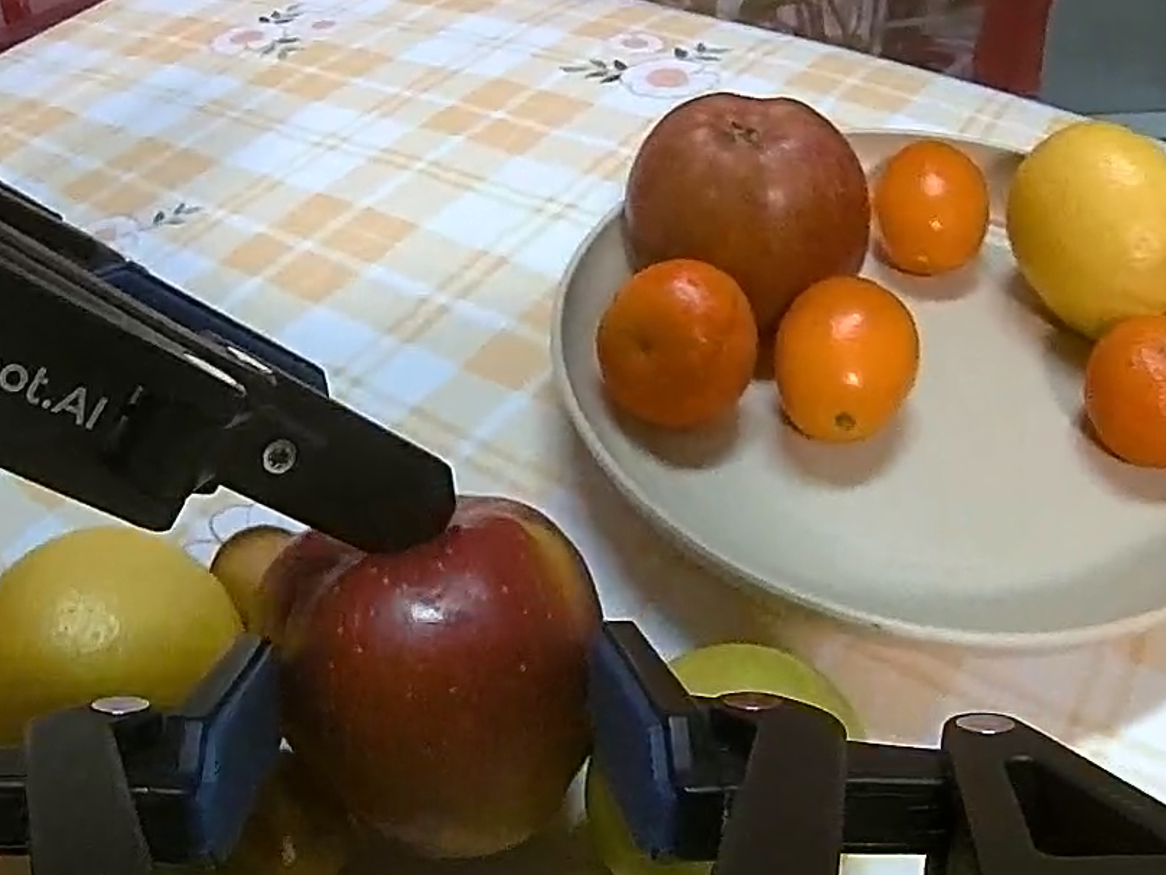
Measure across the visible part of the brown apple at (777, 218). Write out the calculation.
Actual size ~ 6.5 cm
Edge pixels: (643, 143), (862, 266)
Size in pixels = sqrt((862 - 643)**2 + (266 - 143)**2) = 251 px
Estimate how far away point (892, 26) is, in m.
0.86
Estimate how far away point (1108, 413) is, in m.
0.23
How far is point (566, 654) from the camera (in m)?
0.14
